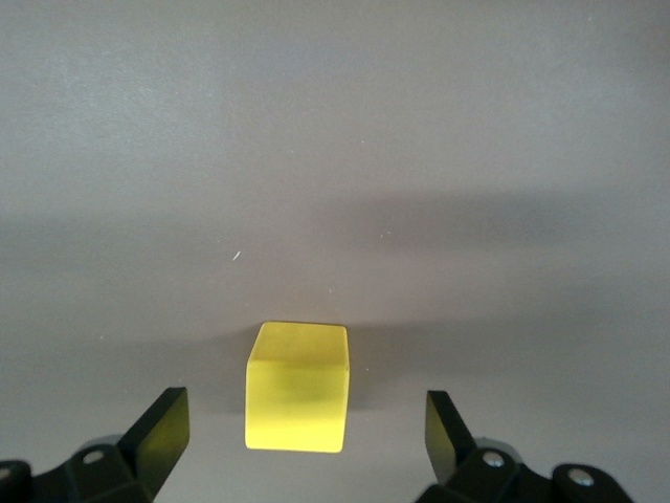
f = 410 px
<question>Please report the distance between the lens and the block at [298, 389].</question>
<answer>Around 19.7 centimeters.</answer>
<question>What's the depth of pixel [136, 36] in this frame?</question>
<answer>Approximately 19.9 centimeters.</answer>
<question>How far is pixel [121, 132] from me, looking through this camera?</question>
<answer>21.0 centimeters from the camera.</answer>
<question>What's the range from the camera to pixel [339, 209]?</question>
<answer>Looks like 22.1 centimeters.</answer>
<question>What's the distance from my viewpoint to pixel [77, 228]?</question>
<answer>22.2 centimeters from the camera.</answer>
<question>So how far away from us is pixel [491, 371] in this picture?</question>
<answer>I'd say 24.6 centimeters.</answer>
<question>What is the depth value of pixel [446, 255]?</question>
<answer>Estimated at 22.8 centimeters.</answer>
